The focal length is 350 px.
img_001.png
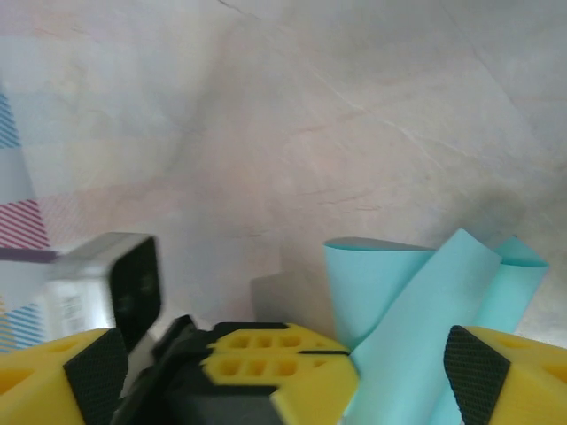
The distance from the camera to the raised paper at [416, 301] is 13.0 cm.
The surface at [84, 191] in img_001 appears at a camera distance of 37.3 cm.
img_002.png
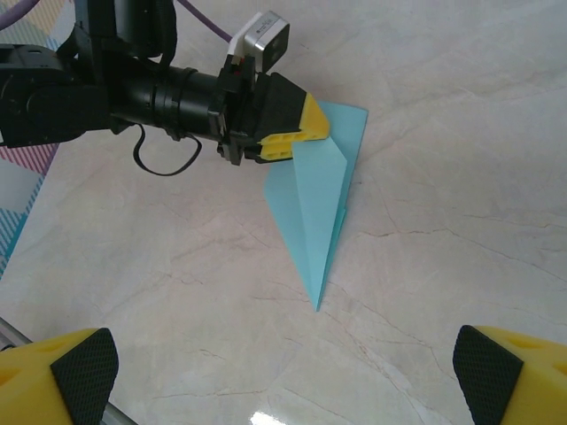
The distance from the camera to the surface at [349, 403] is 25.6 cm.
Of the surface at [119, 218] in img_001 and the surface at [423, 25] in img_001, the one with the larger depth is the surface at [119, 218] in img_001.
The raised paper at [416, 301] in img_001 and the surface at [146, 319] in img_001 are 11.6 cm apart.
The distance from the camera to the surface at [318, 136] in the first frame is 14.6 cm.
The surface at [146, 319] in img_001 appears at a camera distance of 15.8 cm.
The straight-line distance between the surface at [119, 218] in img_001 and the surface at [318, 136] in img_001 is 24.4 cm.
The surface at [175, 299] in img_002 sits 38.2 cm from the camera.
